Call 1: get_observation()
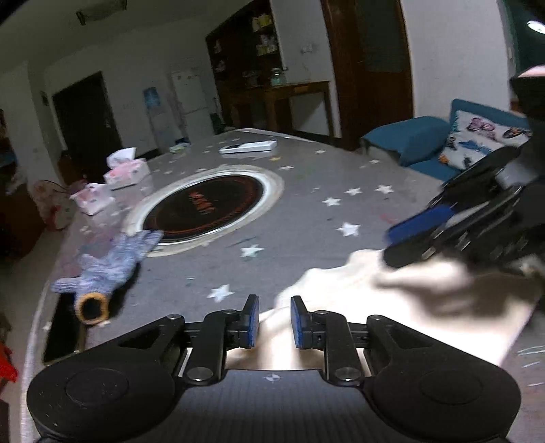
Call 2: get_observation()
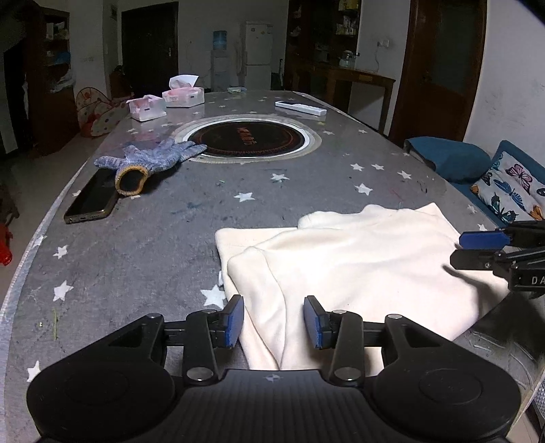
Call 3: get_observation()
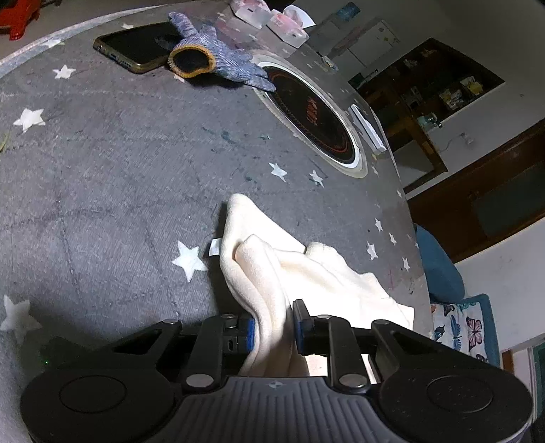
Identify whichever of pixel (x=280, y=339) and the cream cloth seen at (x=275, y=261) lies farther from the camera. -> The cream cloth seen at (x=275, y=261).
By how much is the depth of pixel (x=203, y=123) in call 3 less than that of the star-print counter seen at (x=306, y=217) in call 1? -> 11 cm.
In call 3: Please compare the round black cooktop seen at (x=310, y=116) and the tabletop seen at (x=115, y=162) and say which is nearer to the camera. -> The tabletop.
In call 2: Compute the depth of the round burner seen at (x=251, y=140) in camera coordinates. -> 47 cm.
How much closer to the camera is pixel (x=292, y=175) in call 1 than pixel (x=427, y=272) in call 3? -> 68 cm.
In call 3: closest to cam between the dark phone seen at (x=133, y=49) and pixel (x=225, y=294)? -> Pixel (x=225, y=294).
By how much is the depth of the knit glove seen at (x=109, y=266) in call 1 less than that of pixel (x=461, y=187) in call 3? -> 173 cm.
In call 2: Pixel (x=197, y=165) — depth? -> 37 cm.
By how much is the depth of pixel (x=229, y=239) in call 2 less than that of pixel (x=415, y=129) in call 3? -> 171 cm.
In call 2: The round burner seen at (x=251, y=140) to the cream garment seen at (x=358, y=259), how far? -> 37 cm.
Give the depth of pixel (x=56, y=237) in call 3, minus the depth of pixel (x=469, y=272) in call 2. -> -9 cm.
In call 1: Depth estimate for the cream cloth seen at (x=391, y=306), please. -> 18 cm.
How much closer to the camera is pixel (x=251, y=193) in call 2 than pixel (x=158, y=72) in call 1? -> 321 cm.
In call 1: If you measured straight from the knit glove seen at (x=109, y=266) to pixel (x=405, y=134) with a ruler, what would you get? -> 131 cm.
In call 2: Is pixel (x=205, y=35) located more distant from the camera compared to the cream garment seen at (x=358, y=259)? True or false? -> True.
